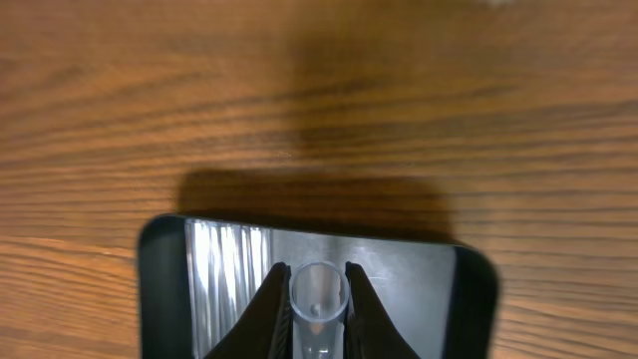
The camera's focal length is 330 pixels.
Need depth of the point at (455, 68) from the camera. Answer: 180 millimeters
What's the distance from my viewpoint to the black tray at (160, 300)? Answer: 193 millimeters
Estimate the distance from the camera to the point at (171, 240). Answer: 197 millimeters
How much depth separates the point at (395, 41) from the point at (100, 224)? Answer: 44 millimeters
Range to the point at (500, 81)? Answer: 178 millimeters
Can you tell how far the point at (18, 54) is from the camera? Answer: 218 millimeters
